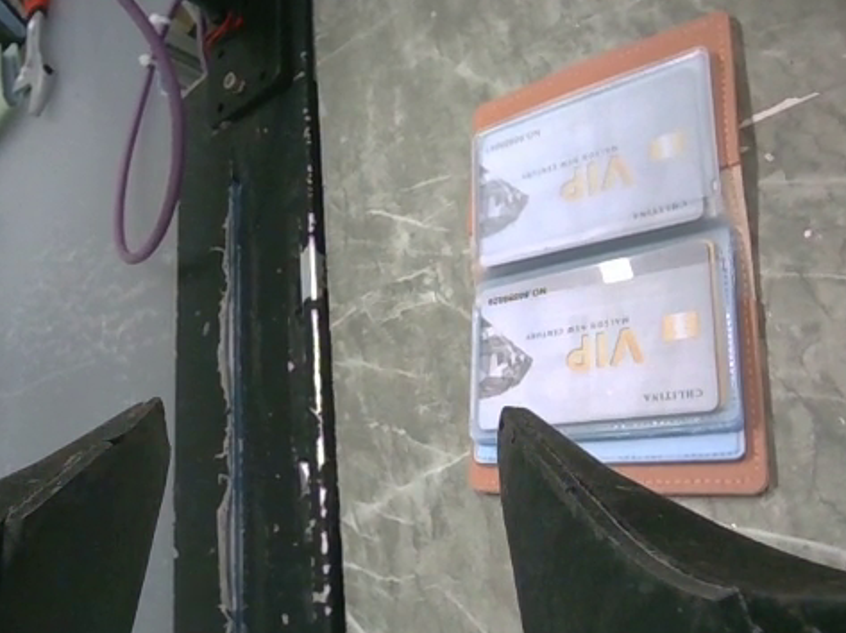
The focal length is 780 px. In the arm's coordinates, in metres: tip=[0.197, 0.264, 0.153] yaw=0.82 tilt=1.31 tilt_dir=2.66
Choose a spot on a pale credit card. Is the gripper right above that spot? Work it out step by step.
Pale credit card: pixel (598, 331)
Where the gripper would land: (657, 490)
Offset right in the image ≈ -0.009 m
Offset up in the image ≈ 0.052 m
Image right, in the arm's axes = (cos(yaw), sin(yaw)) = (cos(0.82), sin(0.82)) = (0.682, 0.731)
Image up, in the arm's axes = (-sin(yaw), cos(yaw)) = (-0.731, 0.682)
Move = offset right * image right + offset up * image up = -0.009 * (0.682, 0.731) + 0.052 * (-0.731, 0.682) = (-0.044, 0.029) m
Target = tip + move = (0.197, 0.264) + (-0.044, 0.029) = (0.153, 0.293) m
Length of the move = sqrt((-0.044)^2 + 0.029^2) = 0.053 m
Lined up (within 0.02 m)? 0.053 >= 0.02, so no
